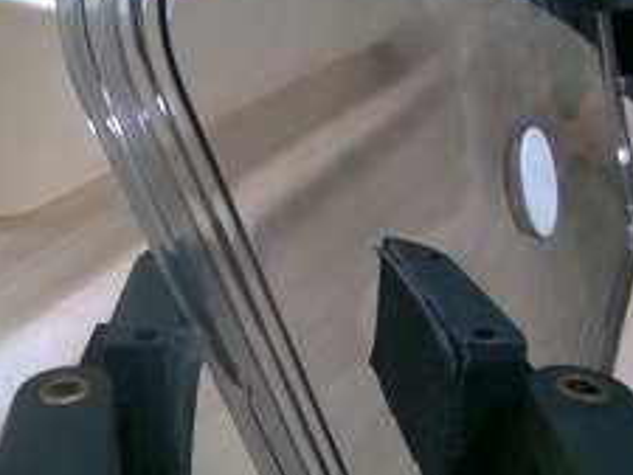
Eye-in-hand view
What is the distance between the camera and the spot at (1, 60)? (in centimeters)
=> Looks like 11.6 centimeters.
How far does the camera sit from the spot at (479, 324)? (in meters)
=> That's 0.082 meters.
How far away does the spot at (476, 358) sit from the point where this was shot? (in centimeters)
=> It's about 7.7 centimeters away.
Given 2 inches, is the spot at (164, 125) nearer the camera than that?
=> No
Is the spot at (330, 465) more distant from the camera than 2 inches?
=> Yes
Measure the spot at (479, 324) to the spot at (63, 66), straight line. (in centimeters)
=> Around 9.9 centimeters, point to point.
